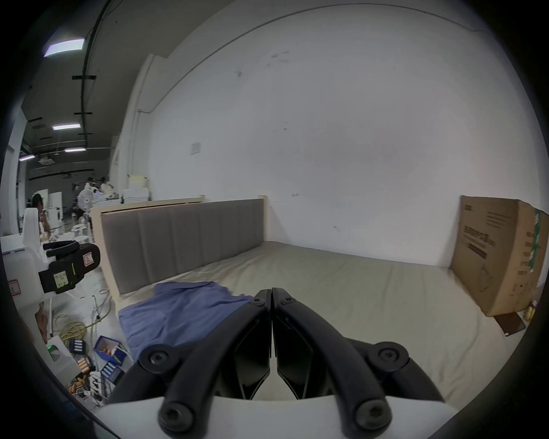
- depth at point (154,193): 2.87 meters
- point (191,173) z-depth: 1.95 meters
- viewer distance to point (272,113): 1.23 meters
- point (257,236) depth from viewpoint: 1.27 meters
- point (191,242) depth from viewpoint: 0.78 meters
